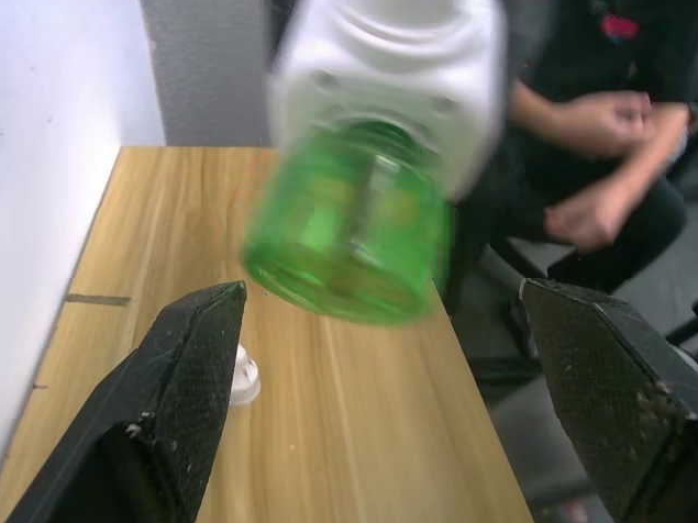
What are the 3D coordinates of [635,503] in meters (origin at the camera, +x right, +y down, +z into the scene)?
(0.043, 0.037, 0.065)

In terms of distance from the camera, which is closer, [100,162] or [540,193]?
[100,162]

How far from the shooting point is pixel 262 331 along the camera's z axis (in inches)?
12.53

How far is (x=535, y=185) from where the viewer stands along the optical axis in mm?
888

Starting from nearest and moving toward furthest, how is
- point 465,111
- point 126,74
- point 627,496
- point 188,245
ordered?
point 627,496 → point 465,111 → point 188,245 → point 126,74

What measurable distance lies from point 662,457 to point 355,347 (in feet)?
0.860

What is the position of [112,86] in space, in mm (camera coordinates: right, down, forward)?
(-238, -176, 432)

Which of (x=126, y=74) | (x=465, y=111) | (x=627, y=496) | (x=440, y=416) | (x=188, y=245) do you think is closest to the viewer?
(x=627, y=496)

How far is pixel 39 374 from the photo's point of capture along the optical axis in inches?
10.75

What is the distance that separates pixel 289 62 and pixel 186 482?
83 mm

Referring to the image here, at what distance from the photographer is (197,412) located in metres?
0.073

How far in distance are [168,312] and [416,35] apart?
0.074 meters

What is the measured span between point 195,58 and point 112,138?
9.13 inches

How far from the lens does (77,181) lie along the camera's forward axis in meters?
0.350

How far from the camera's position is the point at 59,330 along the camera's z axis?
0.973 ft

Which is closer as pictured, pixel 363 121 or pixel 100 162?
pixel 363 121

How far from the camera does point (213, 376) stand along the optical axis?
81 mm

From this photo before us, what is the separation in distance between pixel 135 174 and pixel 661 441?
46.7 centimetres

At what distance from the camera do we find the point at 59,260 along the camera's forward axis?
0.317 metres

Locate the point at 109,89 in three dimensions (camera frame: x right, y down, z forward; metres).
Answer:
(-0.237, -0.170, 0.425)

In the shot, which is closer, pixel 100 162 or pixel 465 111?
pixel 465 111

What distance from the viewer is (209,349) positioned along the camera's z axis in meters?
0.080

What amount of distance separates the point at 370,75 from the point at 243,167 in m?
0.393
